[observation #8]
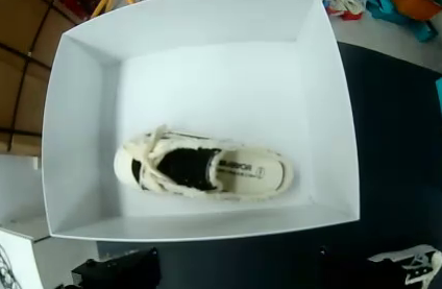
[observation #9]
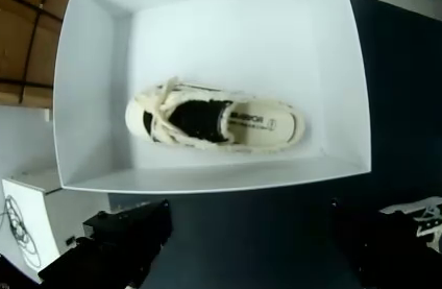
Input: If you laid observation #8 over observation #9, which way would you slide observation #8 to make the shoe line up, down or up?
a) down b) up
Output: b
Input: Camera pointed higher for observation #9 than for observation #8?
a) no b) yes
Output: a
